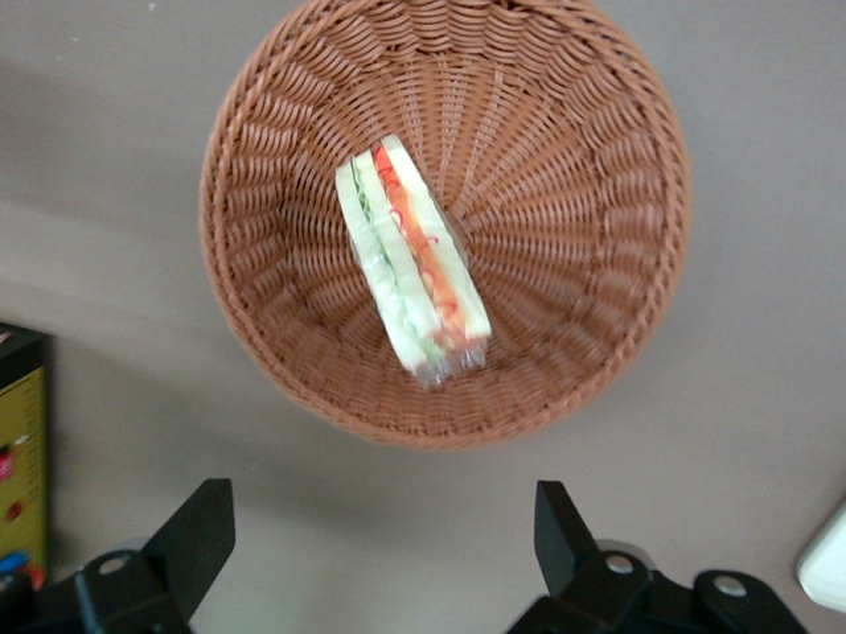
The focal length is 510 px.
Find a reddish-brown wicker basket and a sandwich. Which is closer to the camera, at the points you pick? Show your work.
Reddish-brown wicker basket: pixel (595, 157), depth ~ 32.9 cm
Sandwich: pixel (413, 278), depth ~ 26.2 cm
Depths: 26.2 < 32.9
Closer to the camera: sandwich
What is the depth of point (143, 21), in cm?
32.2
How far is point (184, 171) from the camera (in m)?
0.35
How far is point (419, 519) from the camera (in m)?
0.45
